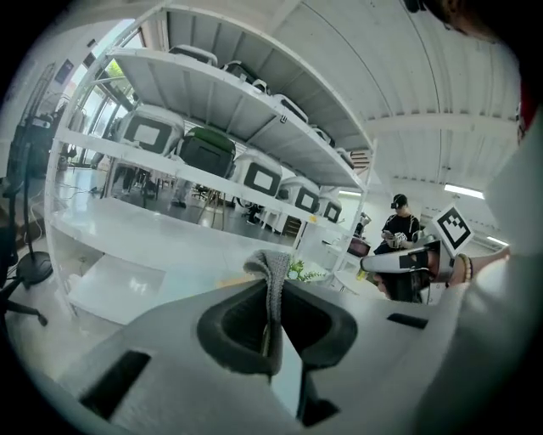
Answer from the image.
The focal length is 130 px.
| camera distance difference the spot at (x=385, y=166) vs the grey woven strip at (x=270, y=270) (meters) | 2.281 |
| distance from camera to the spot at (x=317, y=273) (meters) | 0.566 |
| 3D distance between the spot at (x=385, y=166) and the spot at (x=220, y=243) (meters) | 3.789 |
| the spot at (x=170, y=171) z-depth (meters) | 0.364 |
| camera range to the spot at (x=206, y=237) (meters) | 0.838 |
